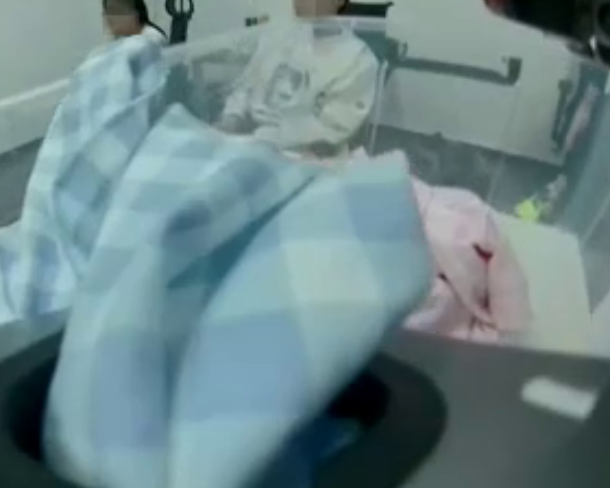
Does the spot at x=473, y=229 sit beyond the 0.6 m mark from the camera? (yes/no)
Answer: No.
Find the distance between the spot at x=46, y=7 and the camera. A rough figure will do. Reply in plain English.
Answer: The spot at x=46, y=7 sits about 1.5 m away.
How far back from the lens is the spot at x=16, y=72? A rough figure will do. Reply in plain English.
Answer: It's 1.6 m away.
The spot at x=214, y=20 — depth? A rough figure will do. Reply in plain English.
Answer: Close to 2.4 m.
